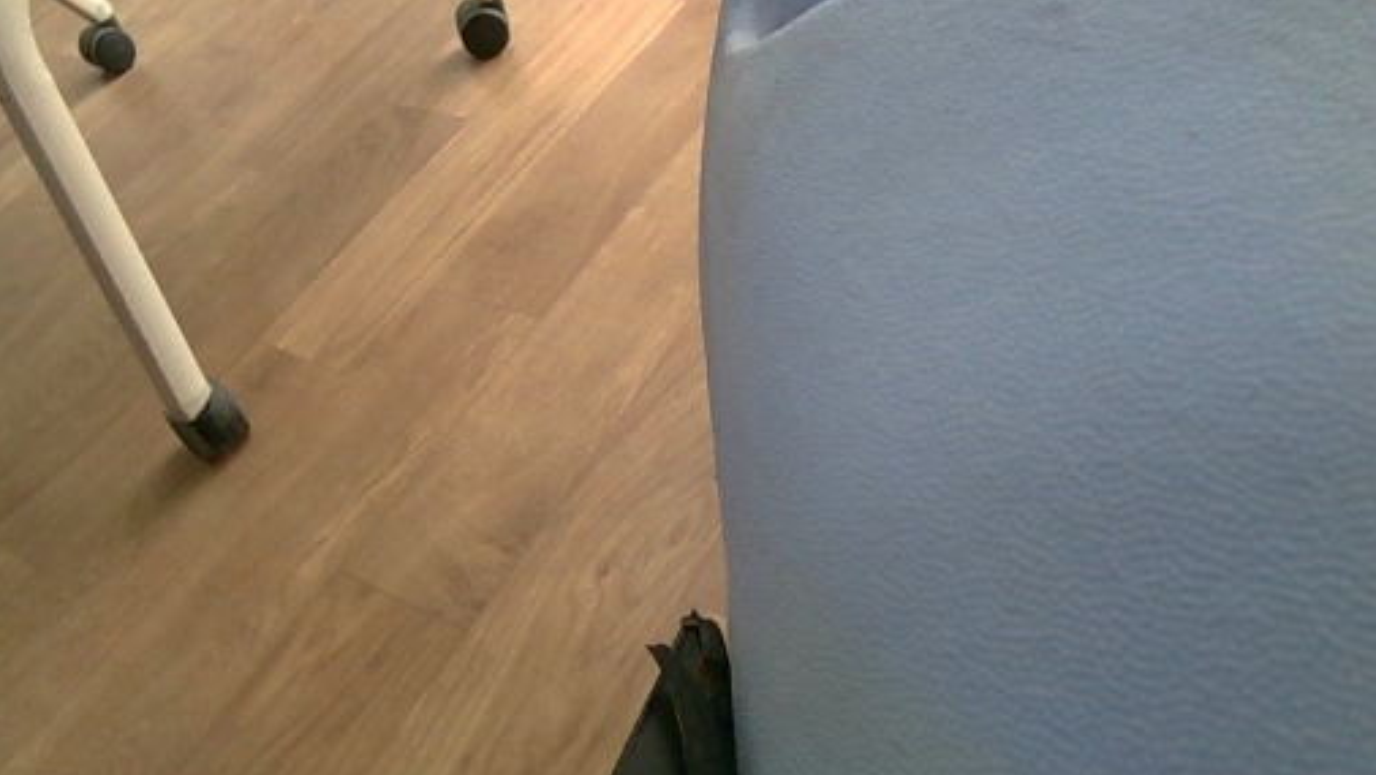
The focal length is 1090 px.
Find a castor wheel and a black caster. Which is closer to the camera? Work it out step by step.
Castor wheel: pixel (485, 28), depth: about 106.4 cm
Black caster: pixel (218, 431), depth: about 77.1 cm
Depths: 77.1 < 106.4
Closer: black caster
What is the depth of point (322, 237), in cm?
94.6
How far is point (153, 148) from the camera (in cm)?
110.8
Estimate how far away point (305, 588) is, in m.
0.702
